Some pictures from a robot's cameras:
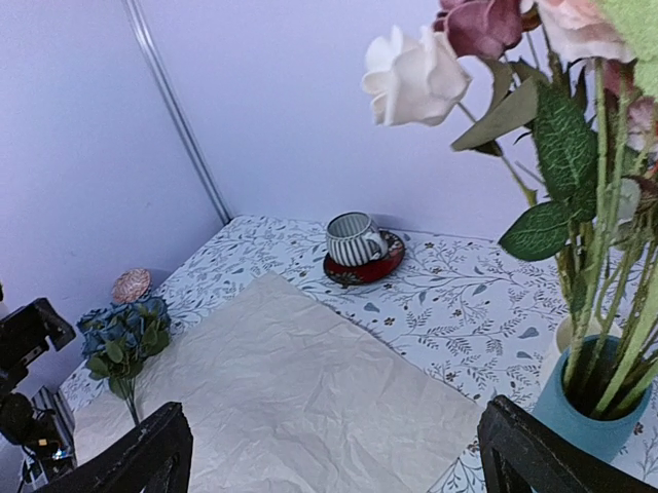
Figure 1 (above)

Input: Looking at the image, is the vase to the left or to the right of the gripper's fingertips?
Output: right
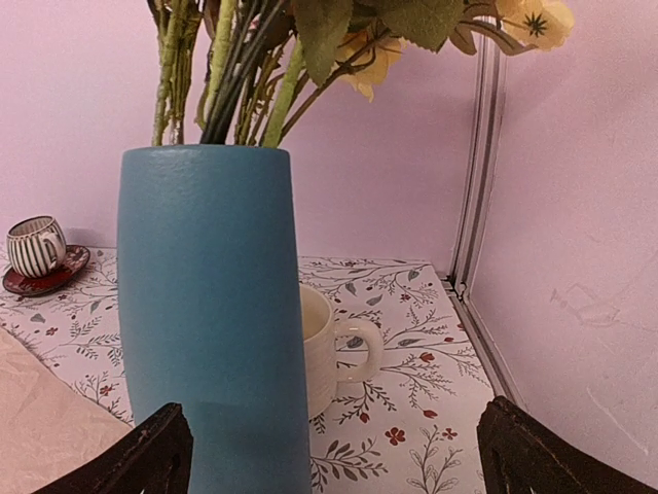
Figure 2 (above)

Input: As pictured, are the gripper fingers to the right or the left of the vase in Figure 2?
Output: right
